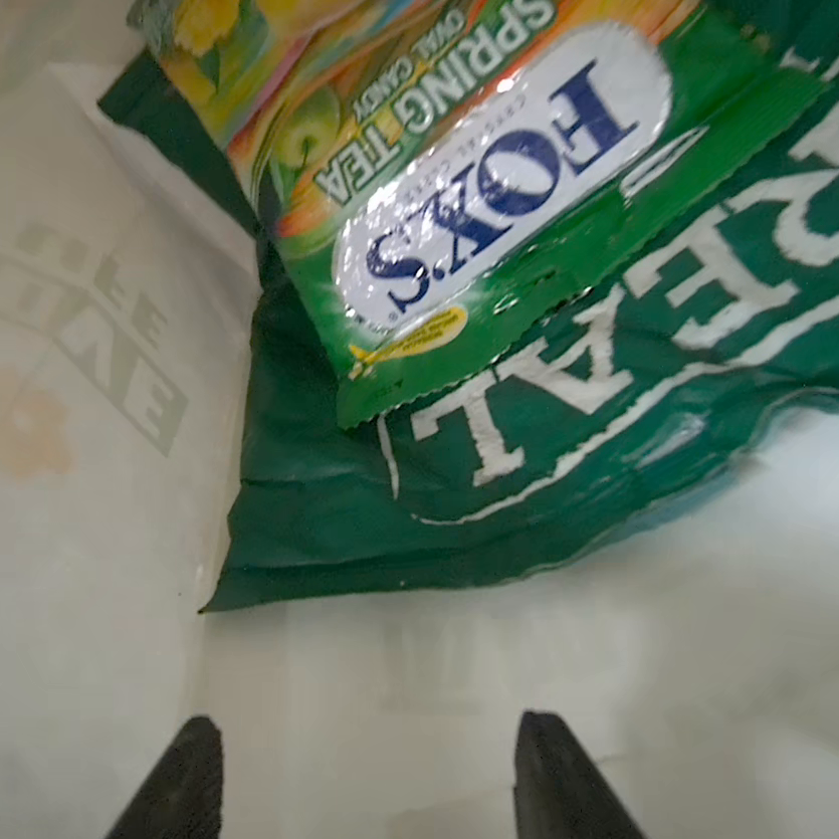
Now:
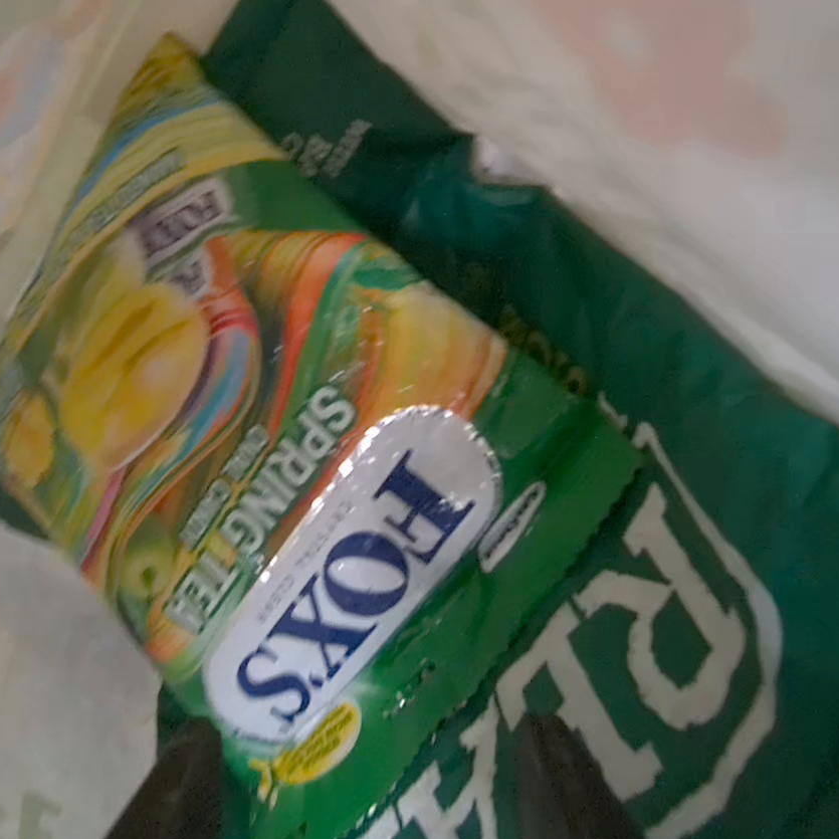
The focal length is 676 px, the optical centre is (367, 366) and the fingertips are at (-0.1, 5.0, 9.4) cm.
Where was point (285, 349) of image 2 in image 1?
out of view
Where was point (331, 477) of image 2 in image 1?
[514, 72]
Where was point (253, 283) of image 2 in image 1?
out of view
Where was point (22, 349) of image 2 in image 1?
out of view
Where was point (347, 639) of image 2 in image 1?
[481, 235]
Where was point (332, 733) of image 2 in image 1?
[435, 328]
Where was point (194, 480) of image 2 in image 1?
[380, 55]
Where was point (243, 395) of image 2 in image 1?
out of view
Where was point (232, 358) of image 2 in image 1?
out of view
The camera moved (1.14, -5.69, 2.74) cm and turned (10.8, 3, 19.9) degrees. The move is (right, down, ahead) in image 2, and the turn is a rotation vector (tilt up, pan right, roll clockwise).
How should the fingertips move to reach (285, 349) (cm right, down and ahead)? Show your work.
Match in image 1: out of view, so can't triangulate
Estimated depth ~ 15.9 cm
Right of the camera = (x - centre x) * depth / focal length = (285 - 367) * 15.9 / 676 = -1.9 cm
Down from the camera = (y - centre y) * depth / focal length = (349 - 366) * 15.9 / 676 = -0.4 cm
Offset = (right, down, depth) - fingertips = (-1.9, -0.4, 15.9) - (-0.1, 5.0, 9.4) = (-1.8, -5.4, 6.5) cm
Between the fingers? no
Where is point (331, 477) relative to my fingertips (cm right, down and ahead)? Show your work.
Match in image 1: (514, 72)
Lens distortion: small, but non-square pixels can throw off triangulation
Estimated depth ~ 15.3 cm
Right of the camera ~ -0.8 cm
Down from the camera ~ 2.3 cm
Offset = (right, down, depth) - fingertips = (-0.8, 2.3, 15.3) - (-0.1, 5.0, 9.4) = (-0.7, -2.7, 5.9) cm
Between the fingers? no
